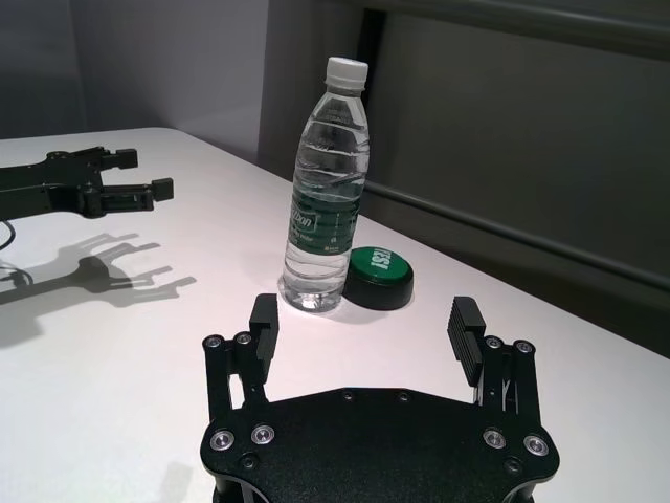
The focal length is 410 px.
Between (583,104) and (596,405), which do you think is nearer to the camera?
(596,405)

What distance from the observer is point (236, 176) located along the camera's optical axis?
683mm

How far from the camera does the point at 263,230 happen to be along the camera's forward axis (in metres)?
0.540

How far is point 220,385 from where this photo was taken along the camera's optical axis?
130 mm

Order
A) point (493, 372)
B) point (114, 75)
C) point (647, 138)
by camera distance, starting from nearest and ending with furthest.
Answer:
point (493, 372)
point (647, 138)
point (114, 75)

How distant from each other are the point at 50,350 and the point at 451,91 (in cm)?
88.2

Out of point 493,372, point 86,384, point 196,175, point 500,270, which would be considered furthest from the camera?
point 500,270

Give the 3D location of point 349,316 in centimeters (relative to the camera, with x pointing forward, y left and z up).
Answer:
(41.3, -1.2, -6.1)

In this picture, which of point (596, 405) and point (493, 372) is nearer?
point (493, 372)

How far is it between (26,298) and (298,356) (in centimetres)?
24.5

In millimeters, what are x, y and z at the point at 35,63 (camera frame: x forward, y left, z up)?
(857, 634, 404)

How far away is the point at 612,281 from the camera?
913 mm

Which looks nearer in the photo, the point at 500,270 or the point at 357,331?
the point at 357,331

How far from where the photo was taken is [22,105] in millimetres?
873

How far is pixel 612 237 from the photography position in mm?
875

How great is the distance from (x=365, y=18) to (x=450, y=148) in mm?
359

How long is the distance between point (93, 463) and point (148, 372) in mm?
75

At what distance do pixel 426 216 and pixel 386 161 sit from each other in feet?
0.570

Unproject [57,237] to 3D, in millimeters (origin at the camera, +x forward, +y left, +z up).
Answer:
(447, 306, 21)

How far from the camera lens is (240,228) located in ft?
1.747

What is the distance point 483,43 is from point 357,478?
0.951 metres

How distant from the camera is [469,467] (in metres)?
0.096

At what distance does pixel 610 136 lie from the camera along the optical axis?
2.641 ft
